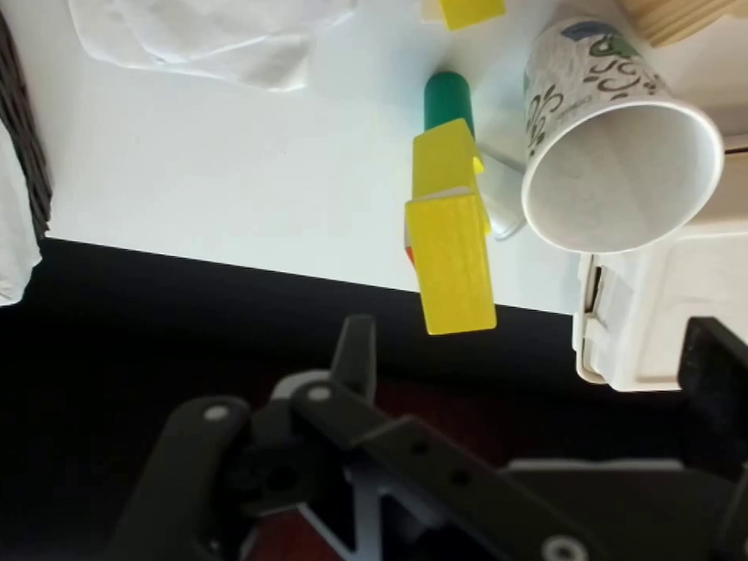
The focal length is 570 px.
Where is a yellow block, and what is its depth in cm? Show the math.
Pixel: (443, 219)
Opposite edges: (415, 269), (487, 259)
Size in pixels = sqrt((487 - 415)^2 + (269 - 259)^2) = 73 px
Physical size ≈ 2.9 cm
Depth = focal length * physical size / size in pixels = 570 * 2.9 / 73 = 22.6 cm
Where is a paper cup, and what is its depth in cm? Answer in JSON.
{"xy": [623, 170], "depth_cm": 31.8}
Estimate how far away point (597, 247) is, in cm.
29.4
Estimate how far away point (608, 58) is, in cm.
26.9
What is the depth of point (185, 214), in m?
0.422
